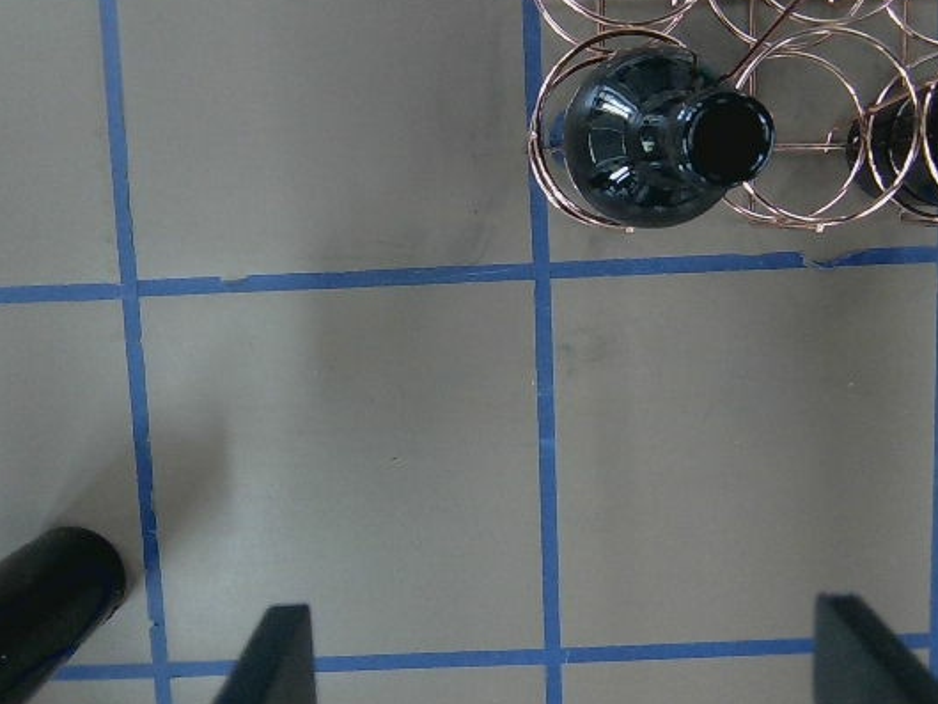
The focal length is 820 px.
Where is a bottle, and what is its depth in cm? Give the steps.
Position in the image: (648, 172)
Edge pixels: (607, 215), (708, 74)
Size in pixels = √((708 − 607)² + (215 − 74)²) = 173 px
Actual size ≈ 6.5 cm
Distance from the camera = focal length × actual size ÷ size in pixels = 820 × 6.5 ÷ 173 = 30.8 cm
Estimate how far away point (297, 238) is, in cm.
48.2
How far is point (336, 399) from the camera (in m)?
0.492
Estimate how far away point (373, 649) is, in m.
0.508
